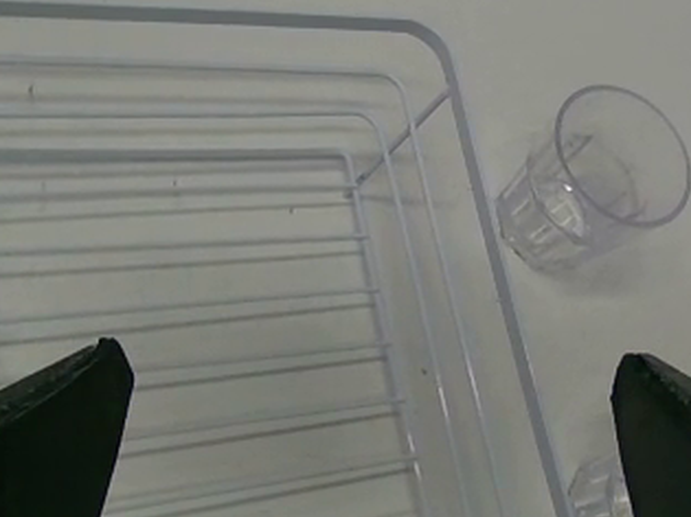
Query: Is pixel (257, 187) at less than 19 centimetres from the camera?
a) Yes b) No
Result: b
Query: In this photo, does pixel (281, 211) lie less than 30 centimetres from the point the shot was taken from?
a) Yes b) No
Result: b
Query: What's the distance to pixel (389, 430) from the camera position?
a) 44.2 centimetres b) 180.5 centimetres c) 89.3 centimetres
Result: a
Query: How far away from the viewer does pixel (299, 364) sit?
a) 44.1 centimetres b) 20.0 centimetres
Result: a
